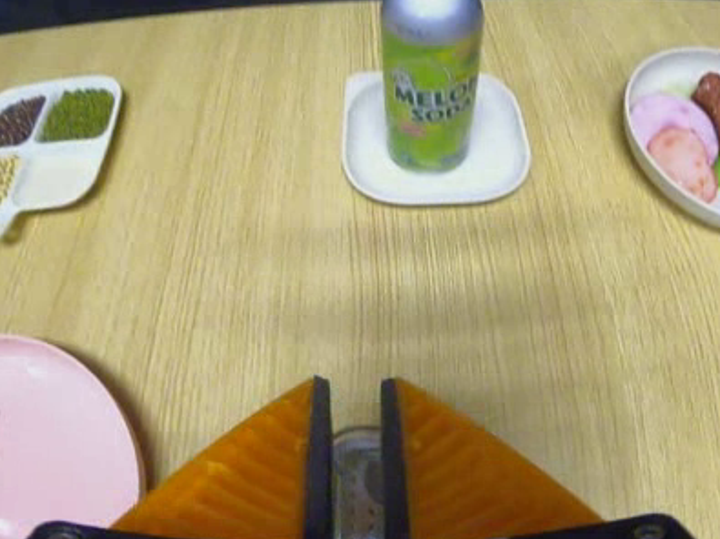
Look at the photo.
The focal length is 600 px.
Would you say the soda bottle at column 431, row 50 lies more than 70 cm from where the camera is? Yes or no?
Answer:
No.
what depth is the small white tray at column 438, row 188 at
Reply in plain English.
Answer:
Along the camera's viewing axis, the small white tray at column 438, row 188 is 40.8 cm out.
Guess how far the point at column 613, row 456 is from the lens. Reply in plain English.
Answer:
The point at column 613, row 456 has a depth from the camera of 30.2 cm.
